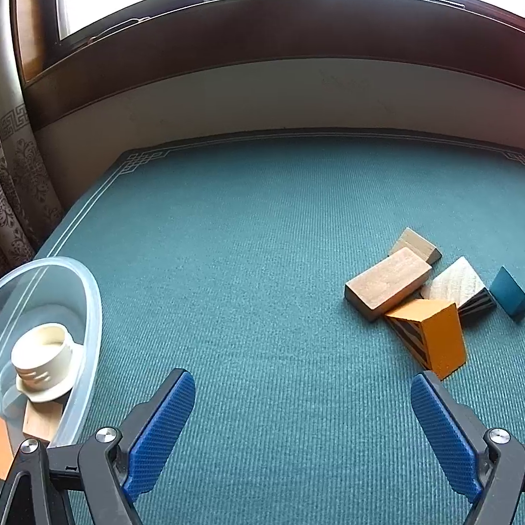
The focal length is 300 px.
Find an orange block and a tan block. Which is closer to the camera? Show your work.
Orange block: pixel (427, 327), depth ~ 15.6 cm
Tan block: pixel (380, 287), depth ~ 19.3 cm
Comparison: 15.6 < 19.3
Answer: orange block
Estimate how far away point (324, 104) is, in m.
0.401
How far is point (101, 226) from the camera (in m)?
0.288
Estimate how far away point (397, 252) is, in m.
0.211
